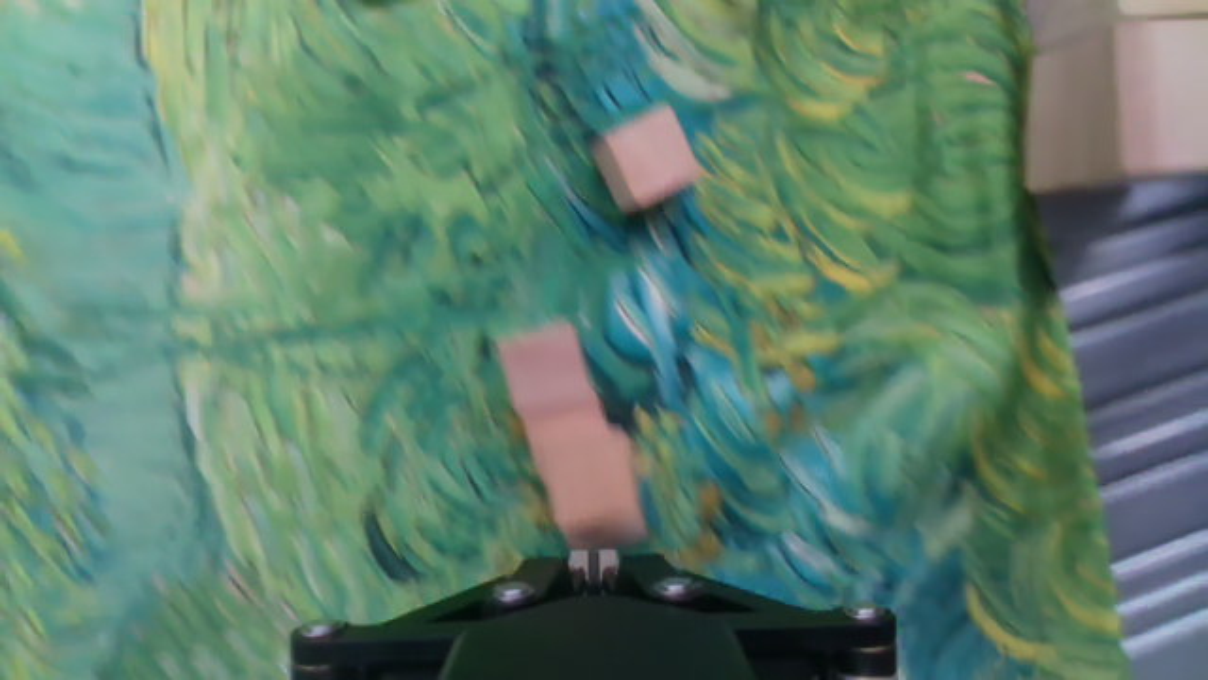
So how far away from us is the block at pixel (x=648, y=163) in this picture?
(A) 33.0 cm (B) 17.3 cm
(A) 33.0 cm
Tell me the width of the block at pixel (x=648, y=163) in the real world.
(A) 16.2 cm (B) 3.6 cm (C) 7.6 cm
(B) 3.6 cm
